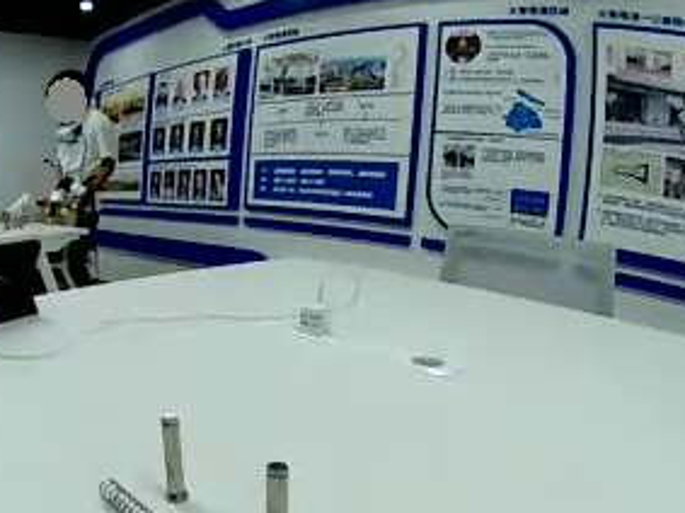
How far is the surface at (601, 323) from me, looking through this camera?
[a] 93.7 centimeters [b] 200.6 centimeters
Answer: a
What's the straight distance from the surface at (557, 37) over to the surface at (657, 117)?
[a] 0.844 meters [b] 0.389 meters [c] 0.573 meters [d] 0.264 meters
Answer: c
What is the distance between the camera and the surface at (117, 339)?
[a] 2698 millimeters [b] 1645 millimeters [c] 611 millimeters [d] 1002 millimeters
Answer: c
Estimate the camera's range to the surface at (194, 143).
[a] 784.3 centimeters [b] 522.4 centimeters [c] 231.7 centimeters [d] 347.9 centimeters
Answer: d
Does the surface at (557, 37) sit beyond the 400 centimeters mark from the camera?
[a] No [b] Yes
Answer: a
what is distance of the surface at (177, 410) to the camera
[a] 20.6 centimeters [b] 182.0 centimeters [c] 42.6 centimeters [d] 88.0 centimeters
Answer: c
